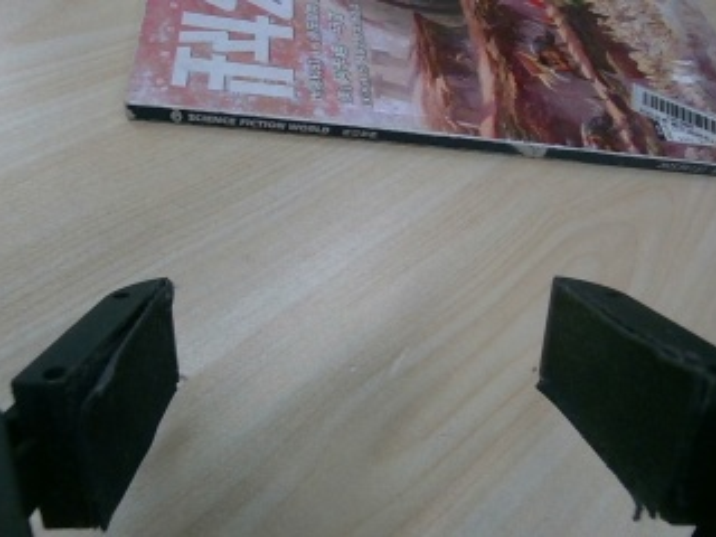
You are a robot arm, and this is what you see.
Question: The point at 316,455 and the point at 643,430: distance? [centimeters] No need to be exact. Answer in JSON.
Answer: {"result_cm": 7}

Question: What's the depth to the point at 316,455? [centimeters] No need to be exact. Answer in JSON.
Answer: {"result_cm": 11}

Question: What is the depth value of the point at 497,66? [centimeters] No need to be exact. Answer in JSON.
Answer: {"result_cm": 20}

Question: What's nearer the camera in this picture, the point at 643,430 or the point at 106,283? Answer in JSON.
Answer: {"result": "point at 643,430"}

